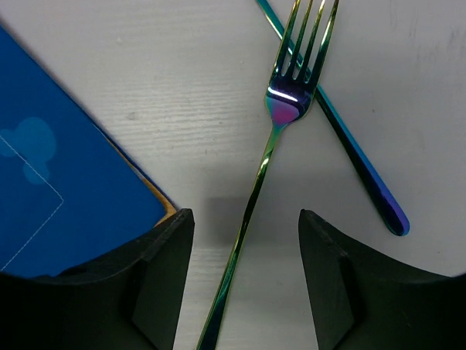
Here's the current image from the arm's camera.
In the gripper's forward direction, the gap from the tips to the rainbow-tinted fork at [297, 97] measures 1.8 inches.
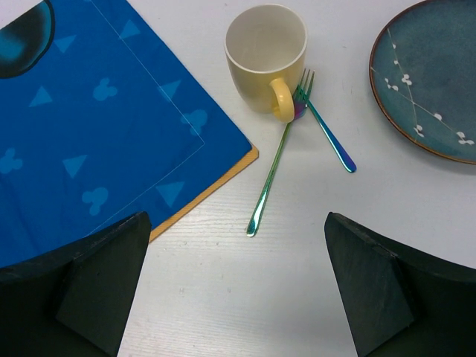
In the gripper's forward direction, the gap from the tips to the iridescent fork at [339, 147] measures 6.7 inches.
